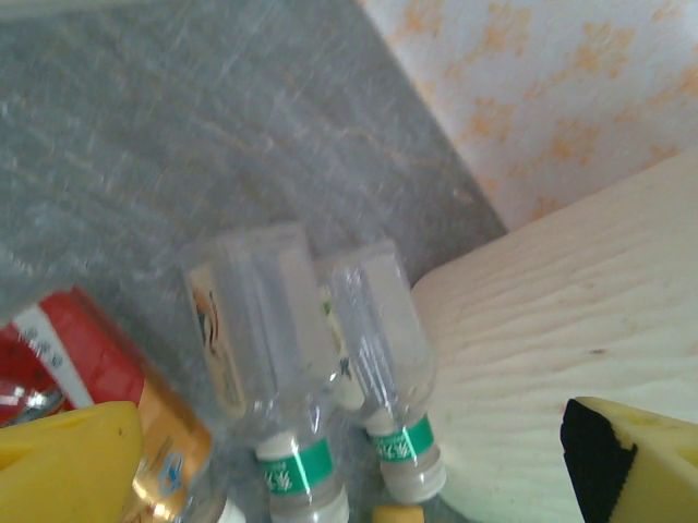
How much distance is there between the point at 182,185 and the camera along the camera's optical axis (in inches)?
10.38

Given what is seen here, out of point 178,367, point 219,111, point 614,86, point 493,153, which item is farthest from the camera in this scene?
point 493,153

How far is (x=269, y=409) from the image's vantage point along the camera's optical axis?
204 millimetres

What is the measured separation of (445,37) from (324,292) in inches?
15.04

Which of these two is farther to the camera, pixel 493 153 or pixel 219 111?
pixel 493 153

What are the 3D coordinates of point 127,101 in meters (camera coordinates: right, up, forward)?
(-0.131, 0.097, 0.257)

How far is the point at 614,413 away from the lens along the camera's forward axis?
0.262 feet

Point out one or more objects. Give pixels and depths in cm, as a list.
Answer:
- orange-and-red labelled bottle (76, 360): 15.0 cm
- bin wall (545, 349): 22.9 cm

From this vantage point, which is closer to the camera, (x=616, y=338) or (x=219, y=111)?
(x=616, y=338)

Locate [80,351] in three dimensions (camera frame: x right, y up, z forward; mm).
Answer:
(-94, -32, 151)

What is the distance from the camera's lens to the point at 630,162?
0.456 meters

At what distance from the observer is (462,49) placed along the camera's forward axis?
478 millimetres

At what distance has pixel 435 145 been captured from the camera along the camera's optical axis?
0.475m

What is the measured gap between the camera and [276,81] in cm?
34.6

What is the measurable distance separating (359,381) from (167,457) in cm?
11.7

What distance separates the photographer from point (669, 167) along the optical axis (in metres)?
0.235

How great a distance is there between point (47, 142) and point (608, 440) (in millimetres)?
267

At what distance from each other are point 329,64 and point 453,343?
0.911 feet
